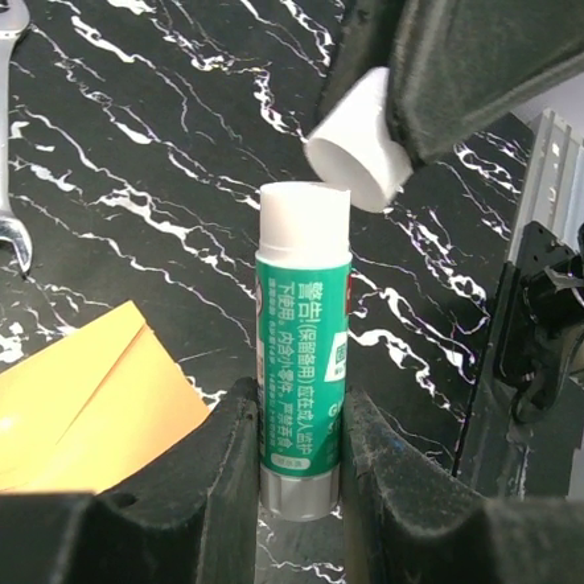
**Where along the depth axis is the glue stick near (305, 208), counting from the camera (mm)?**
Somewhere near 103 millimetres.

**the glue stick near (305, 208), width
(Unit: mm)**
18 millimetres

